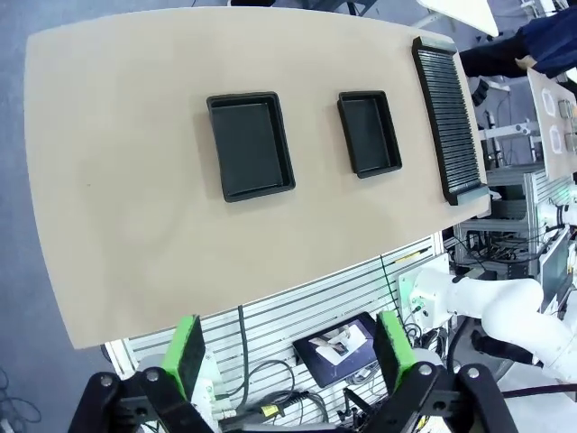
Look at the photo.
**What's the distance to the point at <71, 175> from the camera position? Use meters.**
about 0.460 meters

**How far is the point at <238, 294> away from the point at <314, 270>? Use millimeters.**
about 166 millimeters

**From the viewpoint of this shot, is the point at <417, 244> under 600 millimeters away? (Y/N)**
N

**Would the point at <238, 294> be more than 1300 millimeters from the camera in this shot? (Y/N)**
N

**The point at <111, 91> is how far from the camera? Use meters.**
about 0.481 meters

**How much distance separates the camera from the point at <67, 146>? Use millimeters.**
about 453 millimeters

